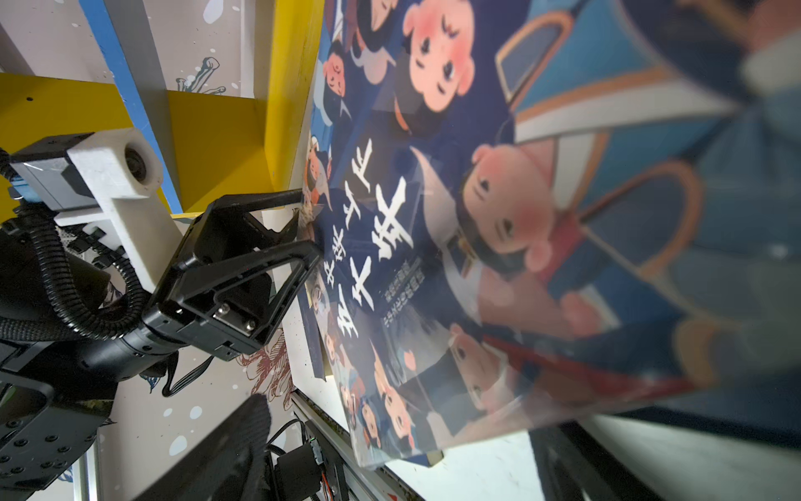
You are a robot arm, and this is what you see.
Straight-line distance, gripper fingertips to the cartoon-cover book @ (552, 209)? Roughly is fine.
0.07 metres
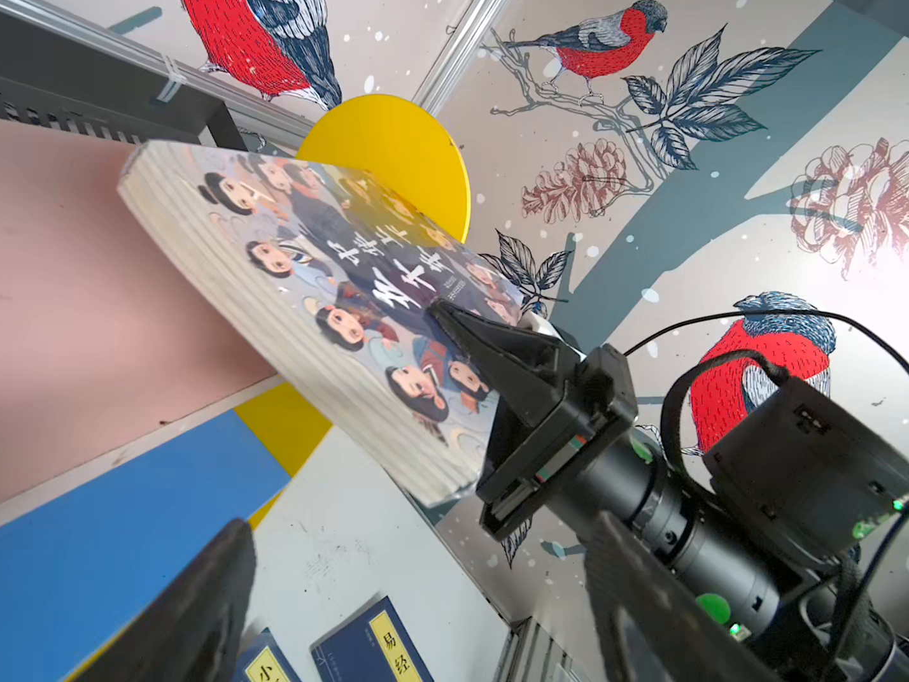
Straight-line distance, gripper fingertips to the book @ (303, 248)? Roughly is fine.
0.13 metres
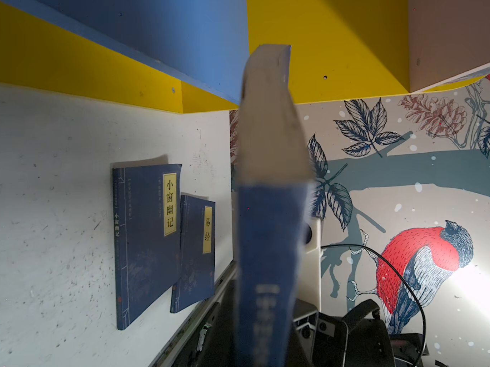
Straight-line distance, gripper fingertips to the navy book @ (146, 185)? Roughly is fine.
0.29 metres
